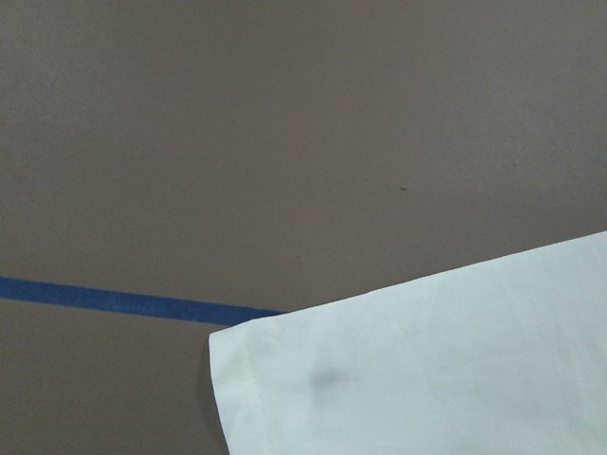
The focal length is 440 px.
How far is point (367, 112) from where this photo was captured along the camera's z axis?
25.8 centimetres

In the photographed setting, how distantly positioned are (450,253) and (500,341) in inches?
1.95

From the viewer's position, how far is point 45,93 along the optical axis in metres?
0.25

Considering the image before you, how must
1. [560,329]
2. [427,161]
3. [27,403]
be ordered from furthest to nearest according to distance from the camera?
[427,161] → [560,329] → [27,403]

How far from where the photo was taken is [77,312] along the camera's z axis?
0.690 feet

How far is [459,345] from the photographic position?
21.5 centimetres

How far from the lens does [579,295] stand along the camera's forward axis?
0.23 meters

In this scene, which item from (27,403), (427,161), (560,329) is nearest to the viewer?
(27,403)

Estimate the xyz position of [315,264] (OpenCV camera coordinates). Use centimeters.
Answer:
(0.6, 1.8, 22.6)

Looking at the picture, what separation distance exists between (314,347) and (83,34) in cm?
22.6

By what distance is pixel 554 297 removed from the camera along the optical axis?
227mm

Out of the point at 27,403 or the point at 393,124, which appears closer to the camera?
the point at 27,403

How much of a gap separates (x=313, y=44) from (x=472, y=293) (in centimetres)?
17.4

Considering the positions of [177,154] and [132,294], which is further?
[177,154]

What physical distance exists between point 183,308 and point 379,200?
0.382ft

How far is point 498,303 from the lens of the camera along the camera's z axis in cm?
22.4

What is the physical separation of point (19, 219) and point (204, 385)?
0.13 metres

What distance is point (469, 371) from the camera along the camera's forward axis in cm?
21.2

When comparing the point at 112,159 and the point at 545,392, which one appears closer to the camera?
the point at 545,392

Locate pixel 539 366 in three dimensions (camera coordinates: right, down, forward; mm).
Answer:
(115, 67, 215)

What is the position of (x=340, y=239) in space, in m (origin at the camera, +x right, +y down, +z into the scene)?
(0.019, 0.005, 0.231)

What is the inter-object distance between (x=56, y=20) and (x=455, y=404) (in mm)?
309

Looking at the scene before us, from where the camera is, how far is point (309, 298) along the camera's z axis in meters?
0.22
